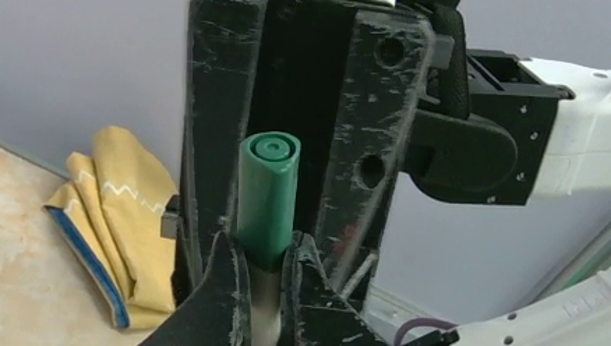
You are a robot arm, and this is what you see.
Say the depth of pixel x=66, y=198. Tell me briefly.
=> It's roughly 528 millimetres from the lens.
Say the depth of pixel x=487, y=243. Tell me briefly.
=> It's roughly 735 millimetres from the lens.
Say the depth of pixel x=62, y=278. Tell me briefly.
=> It's roughly 483 millimetres from the lens.
Say the depth of pixel x=560, y=189. Tell me briefly.
=> It's roughly 294 millimetres from the lens.
Say the depth of pixel x=29, y=226. Tell me briefly.
=> It's roughly 507 millimetres from the lens.
Say the depth of pixel x=488, y=313. Tell me briefly.
=> It's roughly 787 millimetres from the lens.
For this image, is pixel x=500, y=173 less than 180 millimetres away from the camera?
=> no
